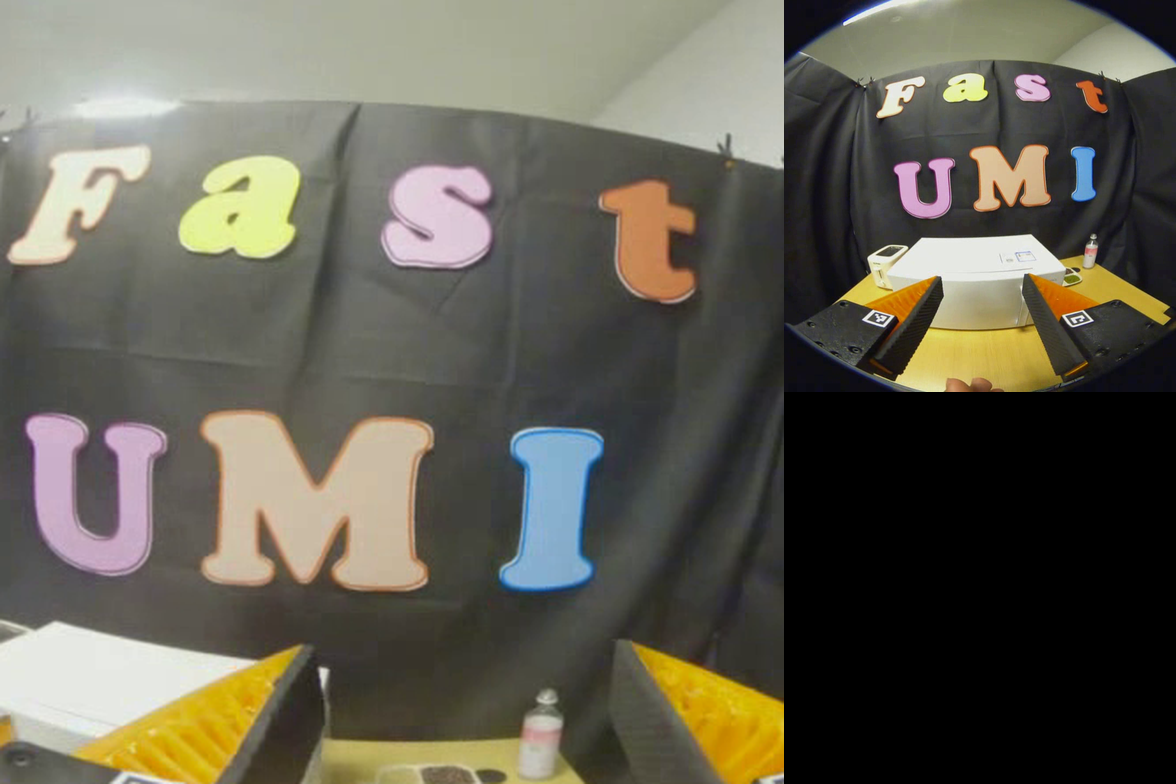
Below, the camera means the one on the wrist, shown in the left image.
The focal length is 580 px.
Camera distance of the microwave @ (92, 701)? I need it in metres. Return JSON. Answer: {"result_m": 0.465}
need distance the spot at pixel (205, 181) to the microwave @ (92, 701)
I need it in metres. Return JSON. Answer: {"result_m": 0.949}
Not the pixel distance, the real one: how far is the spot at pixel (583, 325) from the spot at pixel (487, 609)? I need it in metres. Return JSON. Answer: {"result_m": 0.570}
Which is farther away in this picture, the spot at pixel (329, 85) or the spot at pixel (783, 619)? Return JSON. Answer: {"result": "spot at pixel (329, 85)"}
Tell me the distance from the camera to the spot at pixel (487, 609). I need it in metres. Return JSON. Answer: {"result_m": 0.865}
